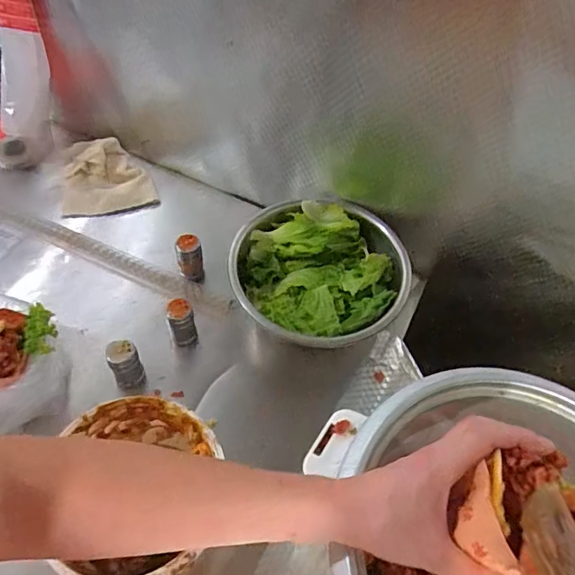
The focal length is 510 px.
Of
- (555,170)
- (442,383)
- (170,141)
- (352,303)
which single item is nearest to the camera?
(442,383)

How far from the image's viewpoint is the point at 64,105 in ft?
3.475

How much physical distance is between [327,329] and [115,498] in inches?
17.55

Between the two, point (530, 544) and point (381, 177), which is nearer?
point (530, 544)

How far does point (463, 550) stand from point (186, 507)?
0.656ft

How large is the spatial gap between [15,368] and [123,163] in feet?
1.511

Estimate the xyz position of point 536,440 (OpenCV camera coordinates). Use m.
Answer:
(0.181, 0.111, 0.370)

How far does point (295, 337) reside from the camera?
0.720 m

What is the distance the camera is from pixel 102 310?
82.4 centimetres

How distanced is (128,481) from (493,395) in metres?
0.353

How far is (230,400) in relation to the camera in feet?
2.529

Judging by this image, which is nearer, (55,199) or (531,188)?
(531,188)

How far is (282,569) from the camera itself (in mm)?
625

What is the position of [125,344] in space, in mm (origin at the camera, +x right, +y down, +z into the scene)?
(-220, 78, 694)

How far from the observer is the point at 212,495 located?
1.212 ft

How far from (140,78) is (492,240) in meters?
0.723

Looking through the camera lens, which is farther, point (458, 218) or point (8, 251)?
point (8, 251)

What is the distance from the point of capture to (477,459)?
14.60 inches

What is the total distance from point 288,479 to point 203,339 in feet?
1.475

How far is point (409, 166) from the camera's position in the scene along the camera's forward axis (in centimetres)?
79.3

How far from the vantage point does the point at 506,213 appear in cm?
74.2

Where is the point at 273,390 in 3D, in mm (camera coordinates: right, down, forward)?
(-22, 159, 785)

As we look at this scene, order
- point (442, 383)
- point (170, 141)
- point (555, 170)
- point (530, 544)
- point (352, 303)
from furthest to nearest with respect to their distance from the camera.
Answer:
1. point (170, 141)
2. point (352, 303)
3. point (555, 170)
4. point (442, 383)
5. point (530, 544)
